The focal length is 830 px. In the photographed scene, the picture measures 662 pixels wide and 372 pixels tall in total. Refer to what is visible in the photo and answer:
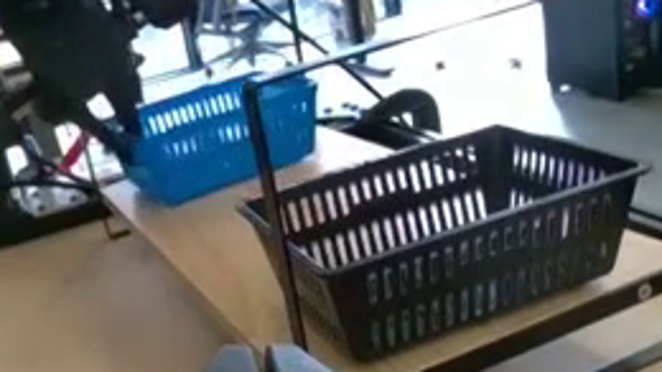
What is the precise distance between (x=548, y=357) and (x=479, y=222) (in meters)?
0.094

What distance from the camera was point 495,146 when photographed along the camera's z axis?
0.452 m

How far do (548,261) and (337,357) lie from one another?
99 millimetres

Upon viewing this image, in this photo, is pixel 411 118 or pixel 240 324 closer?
pixel 240 324

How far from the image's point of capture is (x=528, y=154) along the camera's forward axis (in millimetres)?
432

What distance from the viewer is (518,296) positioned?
37.2cm

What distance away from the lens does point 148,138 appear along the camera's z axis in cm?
58.2

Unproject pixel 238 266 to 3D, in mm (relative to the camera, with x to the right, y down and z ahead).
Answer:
(-53, 45, 462)

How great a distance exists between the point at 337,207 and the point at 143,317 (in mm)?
164

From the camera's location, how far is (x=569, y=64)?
329.6 cm

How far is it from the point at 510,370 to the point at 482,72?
11.328ft

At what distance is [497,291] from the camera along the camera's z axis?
0.367m

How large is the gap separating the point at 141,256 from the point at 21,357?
0.485ft

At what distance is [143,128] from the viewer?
603 mm

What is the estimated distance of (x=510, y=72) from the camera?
3.693 m

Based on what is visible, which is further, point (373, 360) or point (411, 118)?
point (411, 118)

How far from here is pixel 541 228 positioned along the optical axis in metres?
0.362

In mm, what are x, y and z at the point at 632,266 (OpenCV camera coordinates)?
(132, 37, 392)

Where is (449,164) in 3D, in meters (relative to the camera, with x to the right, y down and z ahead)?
(0.061, -0.011, 0.462)

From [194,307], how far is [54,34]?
0.629 feet
